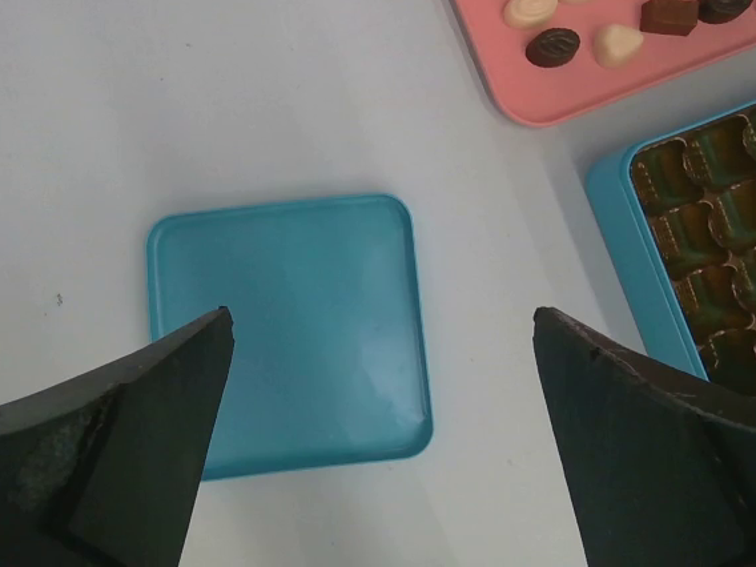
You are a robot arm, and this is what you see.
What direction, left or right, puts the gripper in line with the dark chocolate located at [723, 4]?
Right.
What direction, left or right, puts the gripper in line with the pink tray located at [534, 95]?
Right.
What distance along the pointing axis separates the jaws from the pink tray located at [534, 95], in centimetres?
I'd say 24.1 cm.
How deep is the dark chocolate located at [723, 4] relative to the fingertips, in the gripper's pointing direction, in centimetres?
Roughly 28.3 cm.
